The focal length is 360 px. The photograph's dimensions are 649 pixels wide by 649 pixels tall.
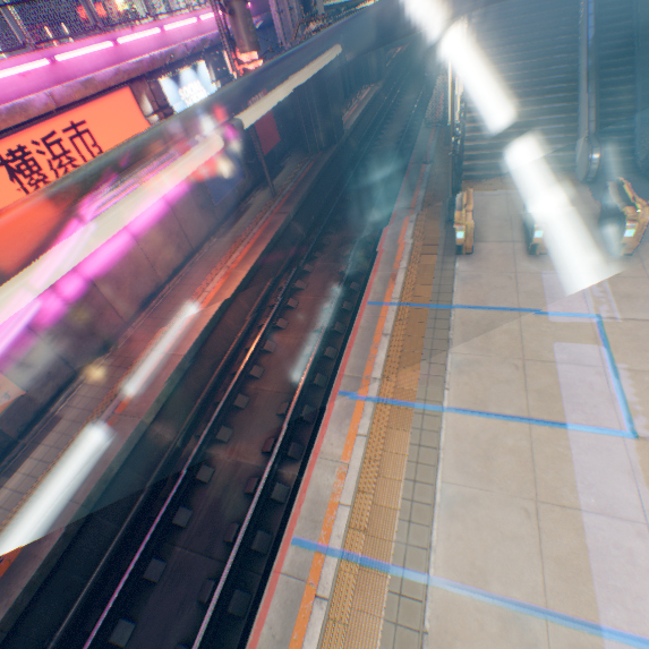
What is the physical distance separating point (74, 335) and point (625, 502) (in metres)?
12.7

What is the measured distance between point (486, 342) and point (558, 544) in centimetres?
412

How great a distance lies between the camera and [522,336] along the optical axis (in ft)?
27.5

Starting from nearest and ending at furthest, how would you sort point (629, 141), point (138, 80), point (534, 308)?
point (534, 308)
point (138, 80)
point (629, 141)

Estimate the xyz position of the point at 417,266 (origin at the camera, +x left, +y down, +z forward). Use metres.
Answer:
(-2.87, -1.80, 11.04)

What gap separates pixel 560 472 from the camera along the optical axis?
20.6 ft

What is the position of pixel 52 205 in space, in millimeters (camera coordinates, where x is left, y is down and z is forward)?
(879, -388, 1180)

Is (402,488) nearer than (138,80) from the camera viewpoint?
Yes

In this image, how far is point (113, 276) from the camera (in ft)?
36.4

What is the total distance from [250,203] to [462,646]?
16.5m

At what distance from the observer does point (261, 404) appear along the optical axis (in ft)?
33.5

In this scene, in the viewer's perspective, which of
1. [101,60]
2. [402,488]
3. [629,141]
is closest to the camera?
[402,488]

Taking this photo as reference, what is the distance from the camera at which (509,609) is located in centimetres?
522

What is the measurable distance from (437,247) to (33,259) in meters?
11.2

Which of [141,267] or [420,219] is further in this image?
[420,219]

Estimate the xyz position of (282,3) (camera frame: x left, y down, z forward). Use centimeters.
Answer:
(188, -1453, 1583)

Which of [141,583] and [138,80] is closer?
[141,583]

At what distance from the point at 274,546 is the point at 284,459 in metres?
1.79

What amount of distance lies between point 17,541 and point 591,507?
1066 cm

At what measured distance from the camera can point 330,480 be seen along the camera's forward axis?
7083 millimetres

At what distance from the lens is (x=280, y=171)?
1917cm

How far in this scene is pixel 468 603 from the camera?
5375mm

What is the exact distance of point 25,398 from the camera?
920 cm
